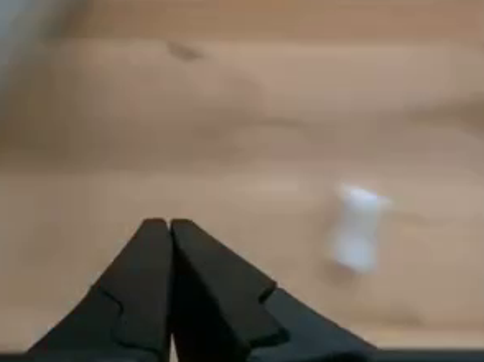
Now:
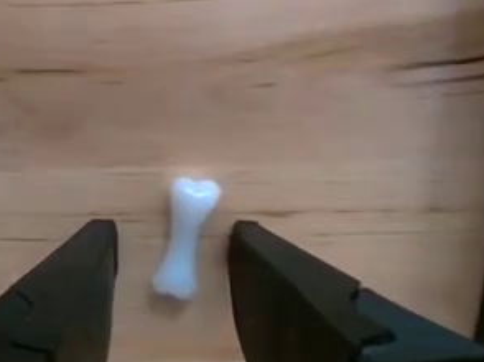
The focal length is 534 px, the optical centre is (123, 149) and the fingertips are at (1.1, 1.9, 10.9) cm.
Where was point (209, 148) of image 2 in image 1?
[366, 170]
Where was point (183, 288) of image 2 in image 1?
[355, 262]
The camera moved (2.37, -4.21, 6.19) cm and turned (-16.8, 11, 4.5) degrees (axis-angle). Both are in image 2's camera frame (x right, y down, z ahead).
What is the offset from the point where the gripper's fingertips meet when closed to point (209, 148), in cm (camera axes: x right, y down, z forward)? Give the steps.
Same point in image 1: (366, 170)
Lens distortion: small
Corrected for the turn = (366, 170) rotated by (16.8, -11, -4.5) degrees = (251, -1)
Disparity in y = -1 - 148 = -149 px
Pixels from centre = -1 - 149 = -150 px
Depth = (focal length · move down - pixels from centre · move ahead) / disparity = (534 · (-4.21) - (-150) · 6.19) / (-149) = (-2248.14 - (-928.5)) / (-149) = -1319.64 / (-149) = 8.9 cm
Right of the camera = (x - centre x) · depth / focal length = (209 - 123) · 8.9 / 534 = 1.4 cm
Down from the camera = (y - centre y) · depth / focal length = (148 - 149) · 8.9 / 534 = 0.0 cm
From the fingertips = (right, down, depth) - fingertips = (1.4, 0.0, 8.9) - (1.1, 1.9, 10.9) = (0.3, -1.9, -2.0) cm
Would closing now pinch that exact spot? no
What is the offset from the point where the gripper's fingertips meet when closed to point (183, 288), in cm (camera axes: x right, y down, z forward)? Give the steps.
Same point in image 1: (355, 262)
Lens distortion: small
Corrected for the turn = (355, 262) rotated by (16.8, -11, -4.5) degrees = (240, 88)
Disparity in y = 88 - 288 = -200 px
Pixels from centre = 88 - 149 = -61 px
Depth = (focal length · move down - pixels from centre · move ahead) / disparity = (534 · (-4.21) - (-61) · 6.19) / (-200) = (-2248.14 - (-377.59)) / (-200) = -1870.55 / (-200) = 9.4 cm
Right of the camera = (x - centre x) · depth / focal length = (183 - 123) · 9.4 / 534 = 1.1 cm
Down from the camera = (y - centre y) · depth / focal length = (288 - 149) · 9.4 / 534 = 2.4 cm
From the fingertips = (right, down, depth) - fingertips = (1.1, 2.4, 9.4) - (1.1, 1.9, 10.9) = (0.0, 0.5, -1.5) cm
Would closing now pinch that exact spot? yes
